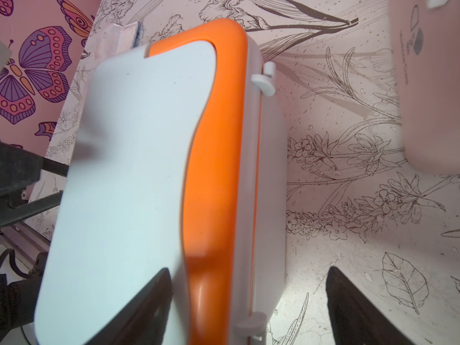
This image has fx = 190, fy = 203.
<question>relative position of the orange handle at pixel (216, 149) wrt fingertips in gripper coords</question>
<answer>18 millimetres left, 50 millimetres up, 35 millimetres forward.</answer>
